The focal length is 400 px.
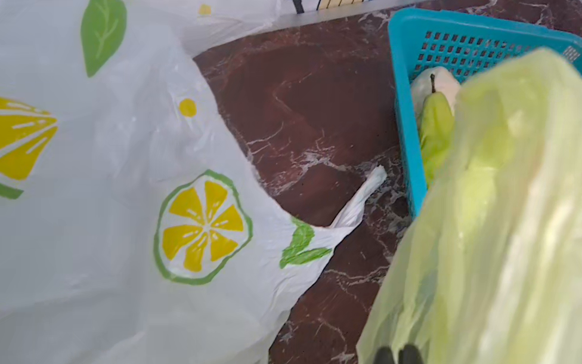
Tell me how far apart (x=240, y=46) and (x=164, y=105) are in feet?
0.730

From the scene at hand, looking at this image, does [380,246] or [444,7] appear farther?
[444,7]

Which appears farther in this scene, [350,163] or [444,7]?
[444,7]

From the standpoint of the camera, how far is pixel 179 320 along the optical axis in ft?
0.828

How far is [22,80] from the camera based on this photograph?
269mm

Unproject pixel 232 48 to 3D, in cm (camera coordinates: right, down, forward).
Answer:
(-6.3, -14.5, 48.0)

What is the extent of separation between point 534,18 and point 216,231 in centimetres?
59.6

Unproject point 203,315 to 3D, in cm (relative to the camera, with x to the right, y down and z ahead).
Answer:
(-4.5, 7.0, 26.0)

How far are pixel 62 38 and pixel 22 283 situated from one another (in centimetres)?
12.9

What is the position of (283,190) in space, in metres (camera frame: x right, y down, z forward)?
(-0.003, 0.007, 0.412)

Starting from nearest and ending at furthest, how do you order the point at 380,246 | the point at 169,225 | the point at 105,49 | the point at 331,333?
1. the point at 169,225
2. the point at 105,49
3. the point at 331,333
4. the point at 380,246

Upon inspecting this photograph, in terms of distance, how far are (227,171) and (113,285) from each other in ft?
0.270

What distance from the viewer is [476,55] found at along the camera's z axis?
418 mm

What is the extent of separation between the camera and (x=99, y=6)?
0.280 meters

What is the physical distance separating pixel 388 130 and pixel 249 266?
0.242 metres

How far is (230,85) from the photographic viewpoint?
1.505ft

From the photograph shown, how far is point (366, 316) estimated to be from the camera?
0.368m

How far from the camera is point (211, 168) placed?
269mm

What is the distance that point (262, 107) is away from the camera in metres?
0.450

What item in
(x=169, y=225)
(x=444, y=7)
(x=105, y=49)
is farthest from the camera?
(x=444, y=7)

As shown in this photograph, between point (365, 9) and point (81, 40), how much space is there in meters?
0.381

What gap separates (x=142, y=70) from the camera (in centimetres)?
28.3

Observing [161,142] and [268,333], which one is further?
[268,333]
